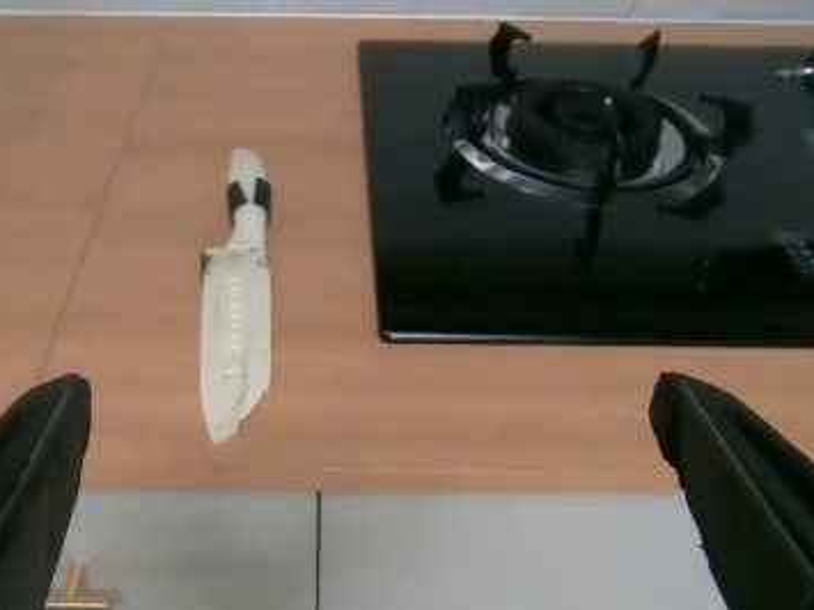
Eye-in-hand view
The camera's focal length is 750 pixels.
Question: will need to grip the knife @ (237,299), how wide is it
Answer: 4.2cm.

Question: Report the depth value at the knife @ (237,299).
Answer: 45.8cm.

